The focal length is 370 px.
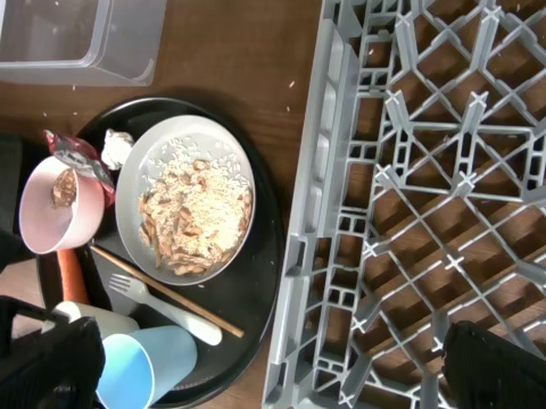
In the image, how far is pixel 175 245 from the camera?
1.355 ft

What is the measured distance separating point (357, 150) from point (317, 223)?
9.1 cm

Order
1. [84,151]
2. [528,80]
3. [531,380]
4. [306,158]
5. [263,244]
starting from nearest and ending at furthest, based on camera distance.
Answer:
1. [531,380]
2. [306,158]
3. [528,80]
4. [263,244]
5. [84,151]

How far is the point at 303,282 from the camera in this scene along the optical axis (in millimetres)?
286

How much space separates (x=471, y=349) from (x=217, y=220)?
329mm

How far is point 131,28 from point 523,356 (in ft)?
1.502

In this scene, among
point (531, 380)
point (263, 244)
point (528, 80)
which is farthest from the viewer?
point (263, 244)

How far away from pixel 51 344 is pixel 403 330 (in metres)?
0.306

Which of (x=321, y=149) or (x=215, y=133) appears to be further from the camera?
(x=215, y=133)

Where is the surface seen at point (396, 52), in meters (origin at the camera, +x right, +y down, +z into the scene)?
(0.110, -0.136, 0.327)

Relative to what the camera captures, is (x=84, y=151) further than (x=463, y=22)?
Yes

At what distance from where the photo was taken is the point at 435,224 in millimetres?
314

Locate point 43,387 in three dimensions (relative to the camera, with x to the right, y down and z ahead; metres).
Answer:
(-0.045, 0.036, 0.072)

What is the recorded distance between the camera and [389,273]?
0.329m

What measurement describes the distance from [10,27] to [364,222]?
0.616 meters

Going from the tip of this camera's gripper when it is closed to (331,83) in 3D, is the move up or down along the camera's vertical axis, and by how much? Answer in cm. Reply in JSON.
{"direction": "up", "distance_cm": 12.8}

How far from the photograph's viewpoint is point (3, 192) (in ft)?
1.862

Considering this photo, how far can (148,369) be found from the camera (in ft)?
1.245

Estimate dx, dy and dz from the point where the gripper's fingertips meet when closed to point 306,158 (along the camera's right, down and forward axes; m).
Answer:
(0.024, -0.068, 0.173)

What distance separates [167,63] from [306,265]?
31.8 centimetres

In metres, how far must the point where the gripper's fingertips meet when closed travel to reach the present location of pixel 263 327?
0.281

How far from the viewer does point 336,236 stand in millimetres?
339

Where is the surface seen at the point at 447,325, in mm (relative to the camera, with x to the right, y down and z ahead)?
(140, 97, 293)

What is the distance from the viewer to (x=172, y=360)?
0.365 metres

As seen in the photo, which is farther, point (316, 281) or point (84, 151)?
point (84, 151)

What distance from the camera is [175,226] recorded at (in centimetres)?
40.8

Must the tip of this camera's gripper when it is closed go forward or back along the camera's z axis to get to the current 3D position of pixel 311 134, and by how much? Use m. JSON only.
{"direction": "forward", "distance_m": 0.173}
